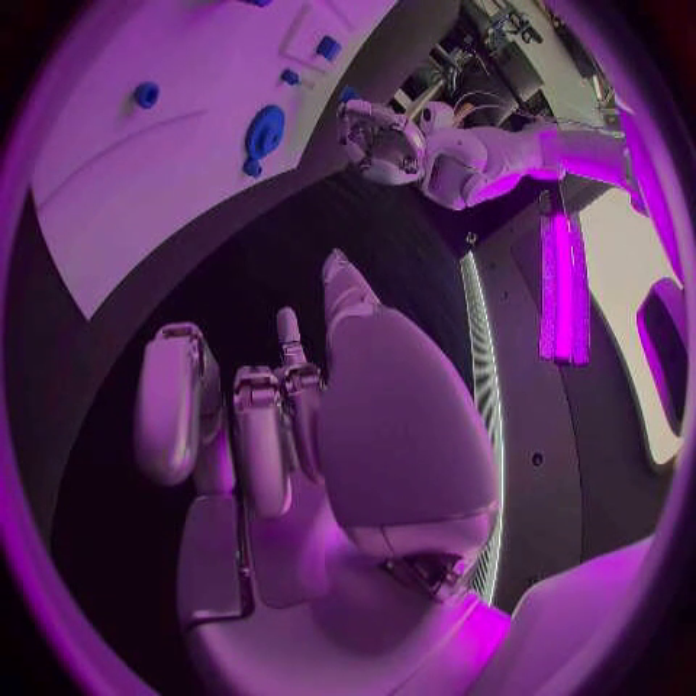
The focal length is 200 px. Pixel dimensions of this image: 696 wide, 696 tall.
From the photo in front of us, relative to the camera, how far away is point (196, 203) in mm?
164

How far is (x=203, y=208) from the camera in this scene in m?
0.181

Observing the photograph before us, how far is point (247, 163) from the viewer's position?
19.2 cm

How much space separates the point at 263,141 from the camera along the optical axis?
172 mm

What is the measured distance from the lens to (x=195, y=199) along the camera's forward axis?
157 mm

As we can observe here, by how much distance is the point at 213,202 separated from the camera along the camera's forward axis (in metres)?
0.192

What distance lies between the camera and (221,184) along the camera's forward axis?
0.599ft
